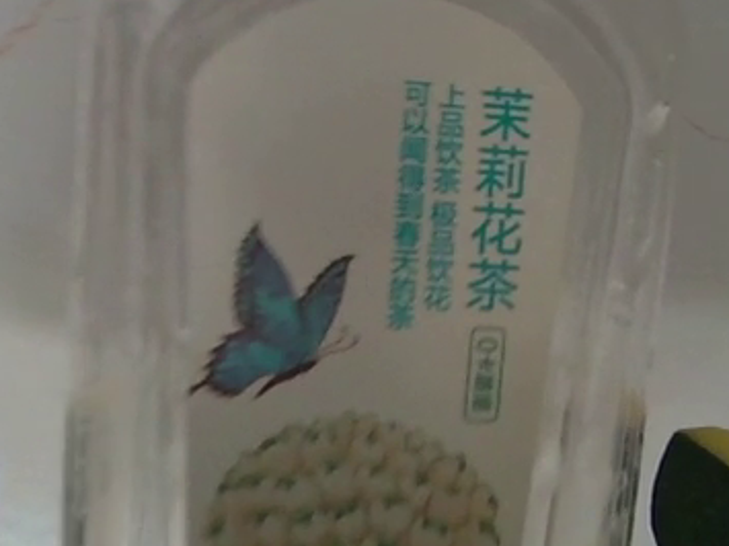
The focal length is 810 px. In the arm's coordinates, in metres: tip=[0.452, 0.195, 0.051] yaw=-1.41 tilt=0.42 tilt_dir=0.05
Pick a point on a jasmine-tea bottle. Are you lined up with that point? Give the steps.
Jasmine-tea bottle: pixel (368, 339)
Where the gripper would land: (323, 462)
Offset right in the image ≈ 0.003 m
Offset up in the image ≈ 0.022 m
Image right, in the arm's axes = (cos(yaw), sin(yaw)) = (cos(-1.41), sin(-1.41)) = (0.160, -0.987)
Image up, in the arm's axes = (-sin(yaw), cos(yaw)) = (0.987, 0.160)
Move = offset right * image right + offset up * image up = 0.003 * (0.160, -0.987) + 0.022 * (0.987, 0.160) = (0.022, 0.001) m
Goal = tip + move = (0.452, 0.195) + (0.022, 0.001) = (0.474, 0.196) m
Length of the move = sqrt(0.022^2 + 0.001^2) = 0.022 m
Lined up (within 0.02 m)? 0.022 >= 0.02, so no
